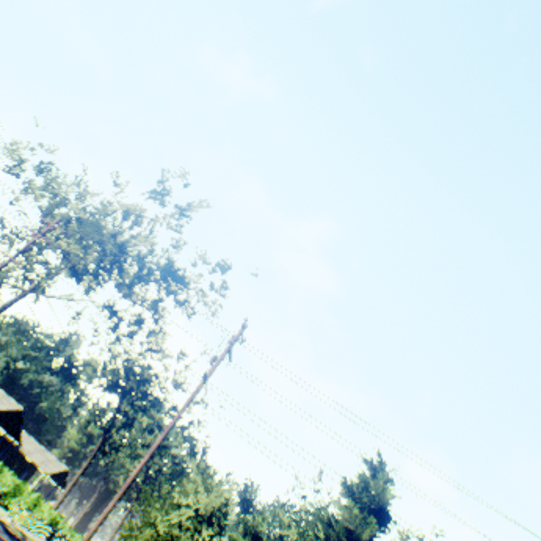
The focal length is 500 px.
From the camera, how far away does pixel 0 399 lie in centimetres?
5231

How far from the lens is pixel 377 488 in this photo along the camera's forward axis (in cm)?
4550

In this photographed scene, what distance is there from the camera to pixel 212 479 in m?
19.8

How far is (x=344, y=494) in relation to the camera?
47.1 meters

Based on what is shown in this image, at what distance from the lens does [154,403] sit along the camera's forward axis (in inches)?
2571

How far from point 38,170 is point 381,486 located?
3741cm

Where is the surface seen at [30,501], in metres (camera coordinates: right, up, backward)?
(-24.88, -22.95, -58.73)

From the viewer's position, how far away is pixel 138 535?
1850 cm

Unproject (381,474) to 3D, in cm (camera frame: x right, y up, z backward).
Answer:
(919, -1577, -4435)

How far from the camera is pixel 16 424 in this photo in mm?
55562

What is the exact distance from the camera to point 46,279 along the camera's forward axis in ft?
110

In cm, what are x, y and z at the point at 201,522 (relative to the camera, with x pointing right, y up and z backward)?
(-239, -861, -1999)

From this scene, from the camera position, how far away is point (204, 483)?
767 inches
